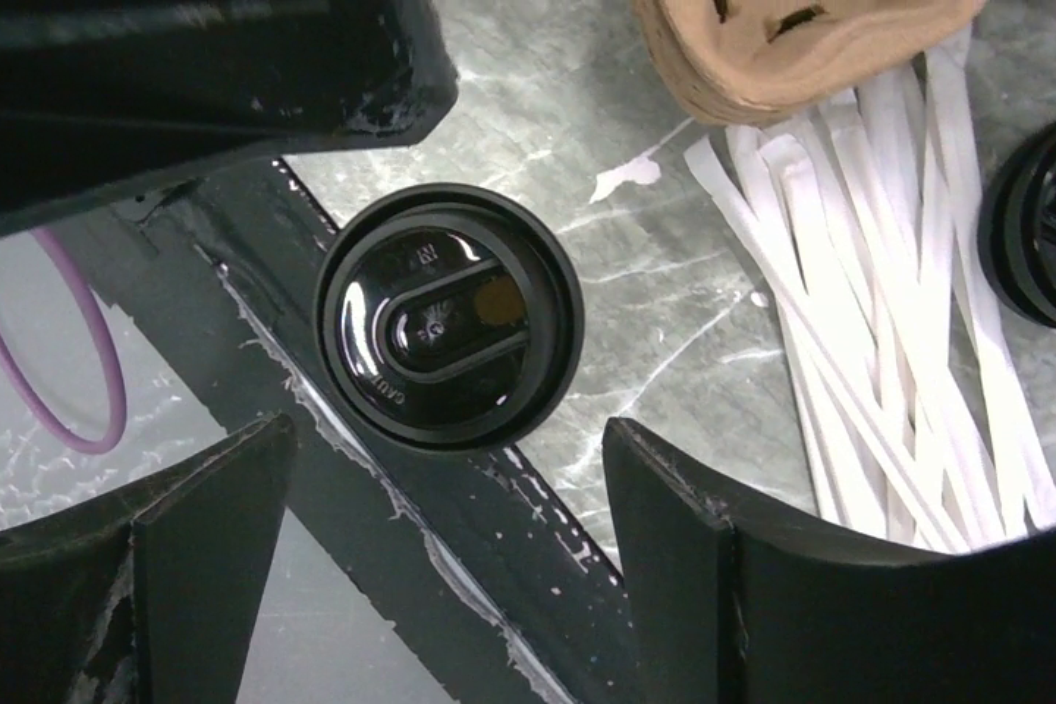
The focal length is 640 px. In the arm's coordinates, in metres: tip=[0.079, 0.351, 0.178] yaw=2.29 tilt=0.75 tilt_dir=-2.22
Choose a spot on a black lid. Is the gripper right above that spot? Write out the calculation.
Black lid: at (451, 297)
Where the gripper would land: (484, 389)
Error right in the picture ~ -0.010 m
Error up in the picture ~ 0.028 m
Picture right, in the arm's axes = (cos(yaw), sin(yaw)) = (cos(2.29), sin(2.29)) = (-0.659, 0.752)
Picture up, in the arm's axes = (-sin(yaw), cos(yaw)) = (-0.752, -0.659)
Move = error right * picture right + error up * picture up = -0.010 * (-0.659, 0.752) + 0.028 * (-0.752, -0.659) = (-0.014, -0.026) m
Goal = tip + move = (0.079, 0.351) + (-0.014, -0.026) = (0.065, 0.325) m
Distance to move = sqrt((-0.014)**2 + (-0.026)**2) = 0.030 m
Lined up (within 0.02 m)? 0.030 >= 0.02, so no
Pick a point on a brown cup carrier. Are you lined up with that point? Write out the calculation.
Brown cup carrier: at (766, 44)
Where the gripper would land: (484, 389)
Error right in the picture ~ 0.093 m
Error up in the picture ~ 0.118 m
Picture right, in the arm's axes = (cos(yaw), sin(yaw)) = (cos(2.29), sin(2.29)) = (-0.659, 0.752)
Picture up, in the arm's axes = (-sin(yaw), cos(yaw)) = (-0.752, -0.659)
Move = error right * picture right + error up * picture up = 0.093 * (-0.659, 0.752) + 0.118 * (-0.752, -0.659) = (-0.150, -0.008) m
Goal = tip + move = (0.079, 0.351) + (-0.150, -0.008) = (-0.071, 0.343) m
Distance to move = sqrt((-0.150)**2 + (-0.008)**2) = 0.150 m
Lined up (within 0.02 m)? 0.150 >= 0.02, so no
